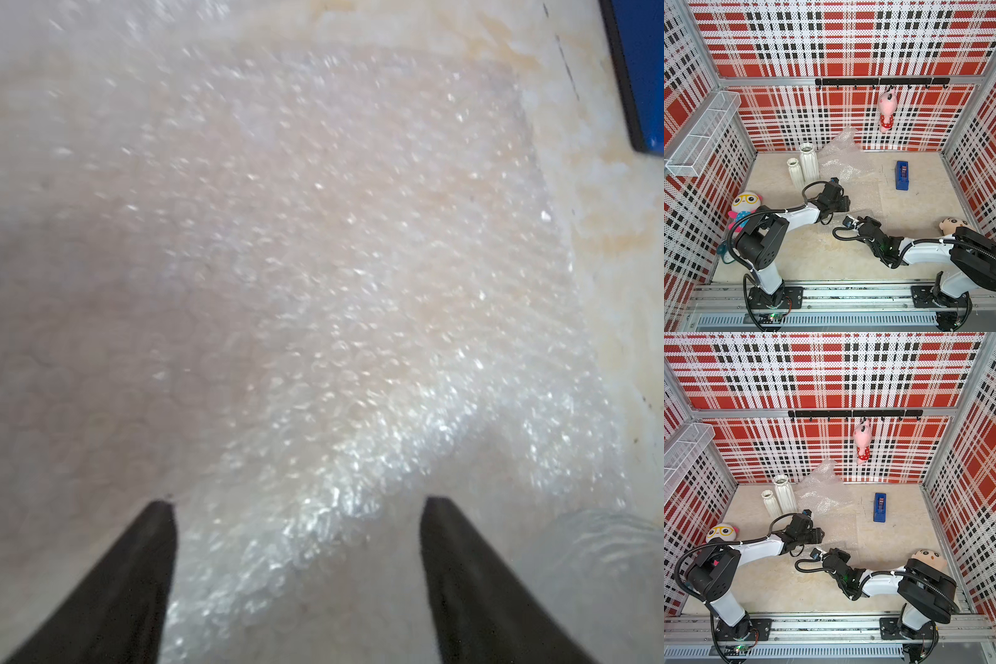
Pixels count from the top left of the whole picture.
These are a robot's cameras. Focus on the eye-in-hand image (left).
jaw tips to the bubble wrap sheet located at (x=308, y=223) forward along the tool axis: 98 mm
